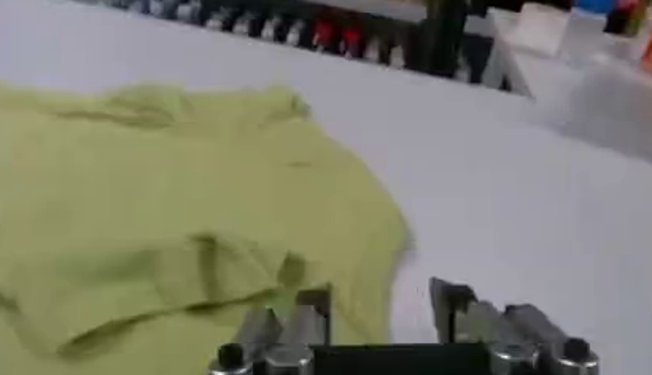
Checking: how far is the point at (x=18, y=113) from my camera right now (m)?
Around 0.436 m.

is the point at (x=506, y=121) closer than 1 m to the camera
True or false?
True

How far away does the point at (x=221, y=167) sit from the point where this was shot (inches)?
Looks like 16.3 in.

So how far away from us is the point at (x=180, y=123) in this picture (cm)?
Maybe 46.7 cm.

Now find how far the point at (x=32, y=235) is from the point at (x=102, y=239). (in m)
Around 0.036 m, point to point.

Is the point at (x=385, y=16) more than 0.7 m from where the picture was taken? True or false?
True

